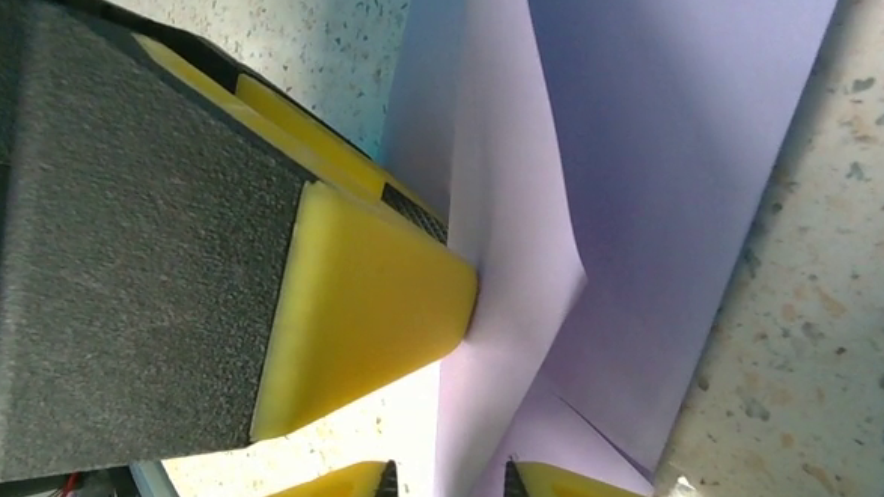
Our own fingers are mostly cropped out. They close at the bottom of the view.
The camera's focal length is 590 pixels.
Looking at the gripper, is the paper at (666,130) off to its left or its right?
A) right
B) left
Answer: A)
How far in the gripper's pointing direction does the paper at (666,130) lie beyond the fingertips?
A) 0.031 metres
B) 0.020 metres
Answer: A)
